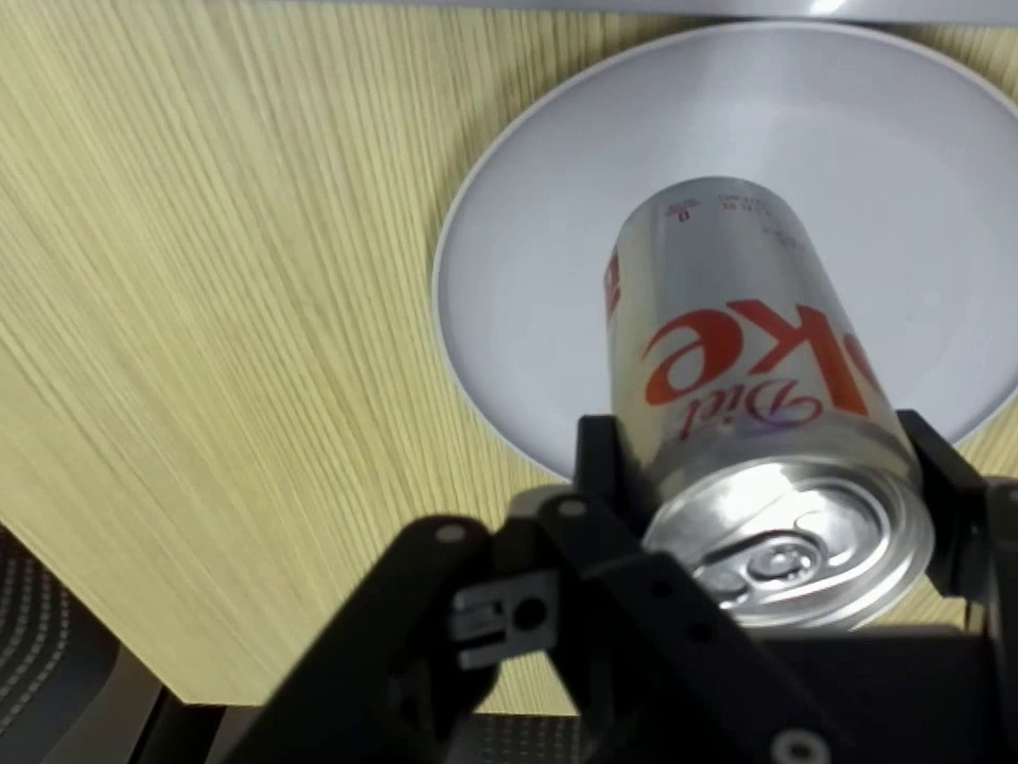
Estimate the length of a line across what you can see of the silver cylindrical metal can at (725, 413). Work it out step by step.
Physical size ~ 4.8 cm
Edges: (624, 438), (874, 379)
Apparent size = sqrt((874 - 624)**2 + (438 - 379)**2) = 257 px
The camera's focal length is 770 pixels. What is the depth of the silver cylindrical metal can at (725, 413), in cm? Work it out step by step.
Distance from the camera = focal length * physical size / apparent size = 770 * 4.8 / 257 = 14.4 cm
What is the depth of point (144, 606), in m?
0.571
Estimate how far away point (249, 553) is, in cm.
51.2
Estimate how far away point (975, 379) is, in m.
0.357
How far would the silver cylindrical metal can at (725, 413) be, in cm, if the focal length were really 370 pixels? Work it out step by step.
Distance from the camera = focal length * physical size / apparent size = 370 * 4.8 / 257 = 6.9 cm
